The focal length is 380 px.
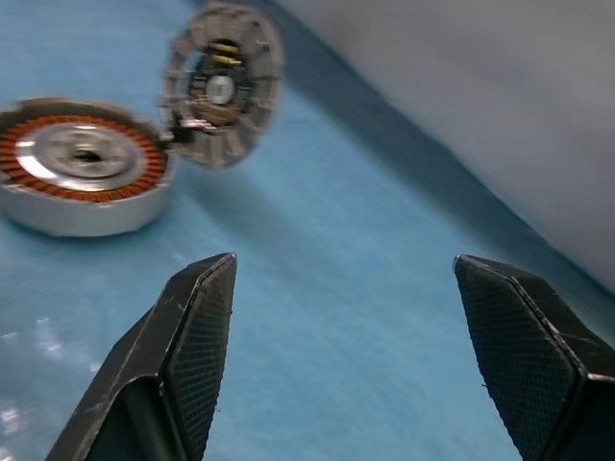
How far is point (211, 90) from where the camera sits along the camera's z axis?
21.8cm

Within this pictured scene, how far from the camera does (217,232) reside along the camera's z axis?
0.790 feet

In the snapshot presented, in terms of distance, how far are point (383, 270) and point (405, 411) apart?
0.330 ft

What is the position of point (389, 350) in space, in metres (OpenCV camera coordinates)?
(0.051, 0.070, 0.226)

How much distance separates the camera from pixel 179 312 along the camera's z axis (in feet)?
0.232

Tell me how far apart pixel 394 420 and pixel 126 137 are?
0.714 ft

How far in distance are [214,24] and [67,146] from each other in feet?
0.338

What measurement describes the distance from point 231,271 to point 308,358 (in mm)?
121

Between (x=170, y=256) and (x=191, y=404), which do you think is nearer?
(x=191, y=404)

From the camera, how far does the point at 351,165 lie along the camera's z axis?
36.7 cm

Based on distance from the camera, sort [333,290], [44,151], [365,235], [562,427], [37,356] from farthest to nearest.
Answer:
[365,235] → [333,290] → [44,151] → [37,356] → [562,427]

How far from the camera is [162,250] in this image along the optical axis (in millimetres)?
214

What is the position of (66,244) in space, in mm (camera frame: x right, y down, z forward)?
(-121, 6, 193)

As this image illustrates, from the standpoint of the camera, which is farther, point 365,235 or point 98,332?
point 365,235

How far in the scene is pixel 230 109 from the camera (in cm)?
21.6

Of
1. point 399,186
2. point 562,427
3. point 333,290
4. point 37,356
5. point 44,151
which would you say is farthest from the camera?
point 399,186

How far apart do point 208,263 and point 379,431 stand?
0.147 metres

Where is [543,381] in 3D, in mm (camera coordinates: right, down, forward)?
(42, 26, 66)

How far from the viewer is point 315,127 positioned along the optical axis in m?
0.397

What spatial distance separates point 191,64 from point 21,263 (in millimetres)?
136

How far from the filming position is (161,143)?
0.755 ft

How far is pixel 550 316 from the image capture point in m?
0.069

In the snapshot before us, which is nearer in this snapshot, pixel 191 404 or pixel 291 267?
pixel 191 404
